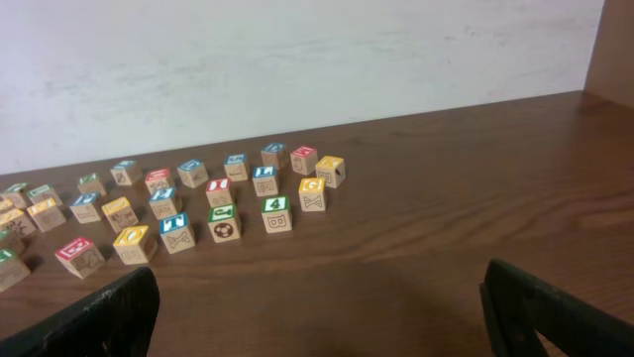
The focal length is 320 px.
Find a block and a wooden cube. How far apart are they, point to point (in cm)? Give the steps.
Block: pixel (80, 257), depth ≈ 34.0 cm
Wooden cube: pixel (223, 214), depth ≈ 36.8 cm
Offset across the image ≈ 15.2 cm
Depth offset = 36.8 - 34.0 = 2.8 cm
Total distance = √(offset across the image² + depth offset²) = √(15.2² + 2.8²) = 15.5 cm
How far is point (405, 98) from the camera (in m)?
0.606
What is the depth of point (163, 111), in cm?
58.5
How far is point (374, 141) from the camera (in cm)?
54.2
